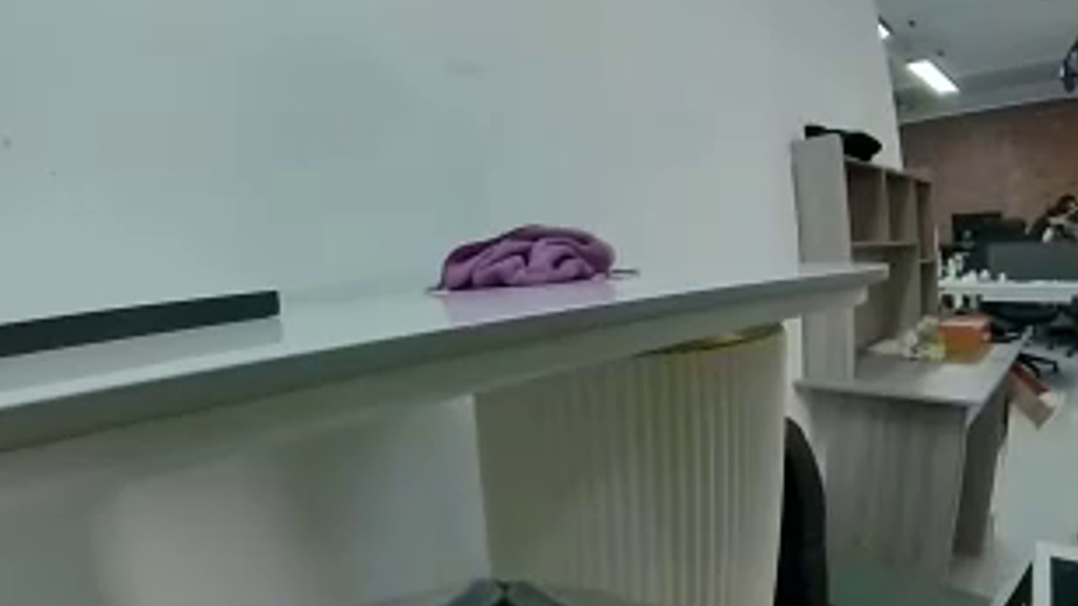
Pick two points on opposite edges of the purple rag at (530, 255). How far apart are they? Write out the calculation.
Actual span ≈ 15.0 cm
Endpoints: (444, 262), (611, 250)
Apparent span = √((611 − 444)² + (262 − 250)²) = 167 px
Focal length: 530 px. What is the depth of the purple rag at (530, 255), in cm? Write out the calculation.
Depth = focal length × actual span ÷ apparent span = 530 × 15.0 ÷ 167 = 47.6 cm
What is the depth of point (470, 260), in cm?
44.8
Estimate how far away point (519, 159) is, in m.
0.75
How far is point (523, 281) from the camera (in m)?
0.42
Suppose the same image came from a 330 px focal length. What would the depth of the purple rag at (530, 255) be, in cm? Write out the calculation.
Depth = focal length × actual span ÷ apparent span = 330 × 15.0 ÷ 167 = 29.6 cm
